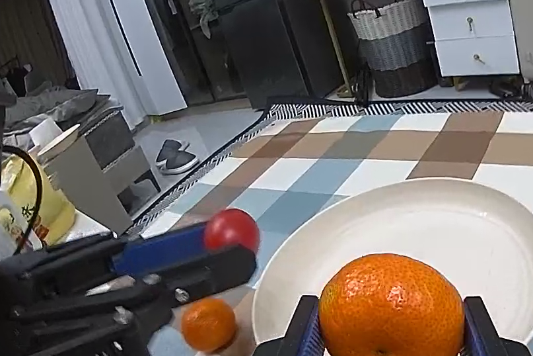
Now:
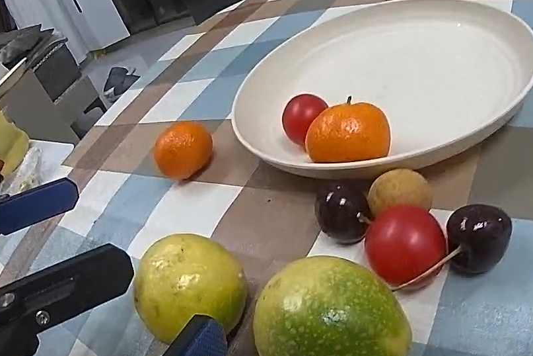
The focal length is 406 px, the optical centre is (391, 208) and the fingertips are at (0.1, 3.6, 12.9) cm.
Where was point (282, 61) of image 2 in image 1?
[310, 238]
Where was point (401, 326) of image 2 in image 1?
out of view
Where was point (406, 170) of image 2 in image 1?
out of view
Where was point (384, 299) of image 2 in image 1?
out of view
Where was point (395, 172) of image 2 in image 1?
out of view
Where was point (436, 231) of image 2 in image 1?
out of view
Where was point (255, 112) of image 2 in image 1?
[278, 297]
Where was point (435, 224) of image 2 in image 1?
out of view
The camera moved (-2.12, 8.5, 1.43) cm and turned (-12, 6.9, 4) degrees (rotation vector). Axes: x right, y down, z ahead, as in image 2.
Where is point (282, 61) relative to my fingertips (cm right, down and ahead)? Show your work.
Match in image 1: (310, 238)
Lens distortion: too large to triangulate
Depth ~ 31.6 cm
Right of the camera ~ -9.1 cm
Down from the camera ~ -12.3 cm
Offset = (right, down, depth) - fingertips = (-9.1, -12.3, 31.6) - (0.1, 3.6, 12.9) = (-9.2, -15.9, 18.7) cm
Between the fingers? no
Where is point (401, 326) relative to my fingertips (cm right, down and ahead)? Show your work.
Match in image 1: out of view, so can't triangulate
Depth ~ 13.4 cm
Right of the camera = (x - centre x) * depth / focal length = (401 - 391) * 13.4 / 406 = 0.3 cm
Down from the camera = (y - centre y) * depth / focal length = (326 - 208) * 13.4 / 406 = 3.9 cm
Offset = (right, down, depth) - fingertips = (0.3, 3.9, 13.4) - (0.1, 3.6, 12.9) = (0.2, 0.3, 0.5) cm
Between the fingers? yes
